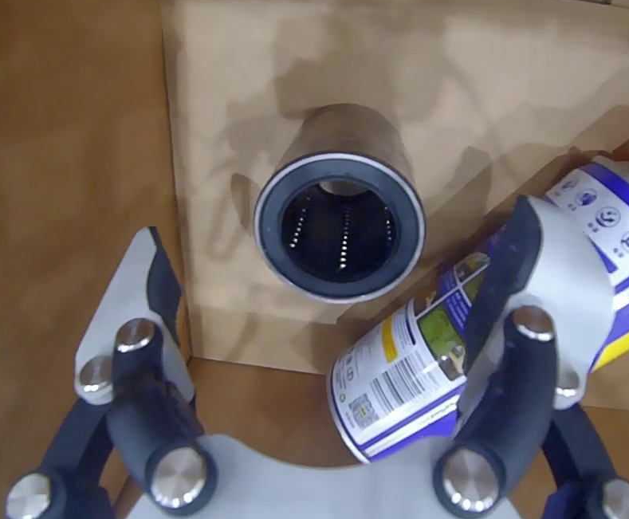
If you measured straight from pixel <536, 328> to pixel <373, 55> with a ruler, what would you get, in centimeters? 12.2cm.
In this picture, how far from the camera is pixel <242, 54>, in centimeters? 15.1cm.
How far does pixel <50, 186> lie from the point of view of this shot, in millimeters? 115mm.
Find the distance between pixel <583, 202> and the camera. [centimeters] 12.2cm.
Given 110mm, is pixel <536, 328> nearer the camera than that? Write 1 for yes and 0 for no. 1
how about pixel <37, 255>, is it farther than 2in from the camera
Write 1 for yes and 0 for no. 1
